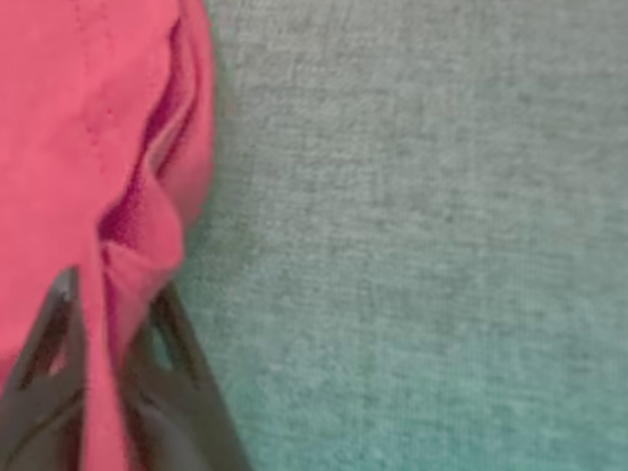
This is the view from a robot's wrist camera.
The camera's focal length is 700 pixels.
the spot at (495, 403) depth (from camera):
98 millimetres.
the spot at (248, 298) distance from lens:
102 millimetres.
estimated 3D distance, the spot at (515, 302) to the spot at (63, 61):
76 millimetres.
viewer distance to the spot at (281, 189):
109 millimetres.
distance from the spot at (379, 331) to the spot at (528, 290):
20 millimetres.
